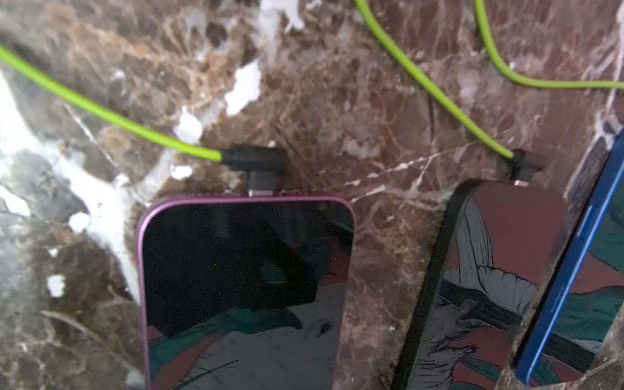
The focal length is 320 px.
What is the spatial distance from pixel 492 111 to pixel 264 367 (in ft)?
0.426

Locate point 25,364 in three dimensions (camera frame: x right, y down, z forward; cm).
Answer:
(-8.8, 4.8, 8.3)

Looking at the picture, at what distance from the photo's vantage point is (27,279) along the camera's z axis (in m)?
0.079

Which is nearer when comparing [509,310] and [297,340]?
[297,340]

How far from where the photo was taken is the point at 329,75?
107mm

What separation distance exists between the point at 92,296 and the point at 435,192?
13.2 centimetres

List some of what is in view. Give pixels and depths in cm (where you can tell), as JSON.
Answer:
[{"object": "dark plug", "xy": [258, 166], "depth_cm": 9.6}, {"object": "yellow-green earphone cord", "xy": [61, 88]}]

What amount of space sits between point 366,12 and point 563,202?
0.131 meters

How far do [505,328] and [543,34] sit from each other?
128mm

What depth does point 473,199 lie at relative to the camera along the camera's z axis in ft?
0.456

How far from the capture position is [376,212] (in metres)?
0.128

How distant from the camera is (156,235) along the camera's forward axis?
0.273 feet

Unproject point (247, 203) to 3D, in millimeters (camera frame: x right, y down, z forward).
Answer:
(-19, 3, 93)

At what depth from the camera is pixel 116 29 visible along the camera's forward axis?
0.079 meters

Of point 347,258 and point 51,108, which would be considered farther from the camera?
point 347,258

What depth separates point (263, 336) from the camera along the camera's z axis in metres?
0.106

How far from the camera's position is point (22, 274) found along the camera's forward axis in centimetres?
7.8

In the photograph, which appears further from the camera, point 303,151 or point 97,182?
point 303,151
